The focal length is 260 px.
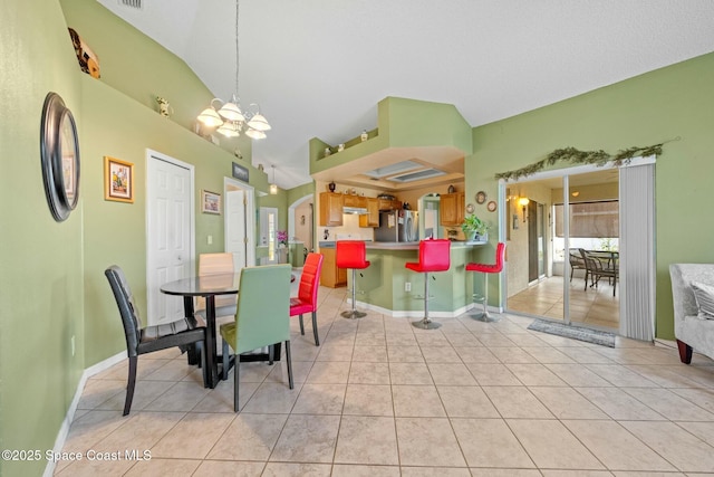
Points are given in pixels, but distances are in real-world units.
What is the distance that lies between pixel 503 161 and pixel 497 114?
687 mm

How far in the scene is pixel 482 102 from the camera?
3551 mm

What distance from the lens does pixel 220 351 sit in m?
2.68

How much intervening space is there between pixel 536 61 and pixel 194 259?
481 cm

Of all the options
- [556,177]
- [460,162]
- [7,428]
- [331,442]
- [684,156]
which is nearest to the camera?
[7,428]

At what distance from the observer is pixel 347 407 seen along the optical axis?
69.8 inches

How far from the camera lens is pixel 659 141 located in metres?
2.70

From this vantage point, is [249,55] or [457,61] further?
[249,55]

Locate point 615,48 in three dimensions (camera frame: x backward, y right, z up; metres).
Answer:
(-2.51, 2.54, 1.87)

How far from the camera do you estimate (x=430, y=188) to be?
6.86m

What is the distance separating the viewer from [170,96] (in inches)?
137

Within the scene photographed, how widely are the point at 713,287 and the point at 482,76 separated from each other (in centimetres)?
297

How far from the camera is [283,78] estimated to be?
12.4 ft

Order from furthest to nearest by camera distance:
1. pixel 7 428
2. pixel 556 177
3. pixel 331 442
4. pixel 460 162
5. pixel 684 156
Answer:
pixel 460 162 > pixel 556 177 > pixel 684 156 > pixel 331 442 > pixel 7 428

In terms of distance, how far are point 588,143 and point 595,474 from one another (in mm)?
3402

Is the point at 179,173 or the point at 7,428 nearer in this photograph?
the point at 7,428

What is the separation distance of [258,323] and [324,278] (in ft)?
13.8

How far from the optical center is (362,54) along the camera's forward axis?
9.86 ft

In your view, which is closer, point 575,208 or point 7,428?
point 7,428

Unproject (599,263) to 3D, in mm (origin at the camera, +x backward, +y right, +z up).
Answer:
(-3814, 3623, -366)

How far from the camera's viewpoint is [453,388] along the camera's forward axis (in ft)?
6.55

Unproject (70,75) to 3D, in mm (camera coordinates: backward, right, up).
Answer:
(-1883, -2109, 1200)

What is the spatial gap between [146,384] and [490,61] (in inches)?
180
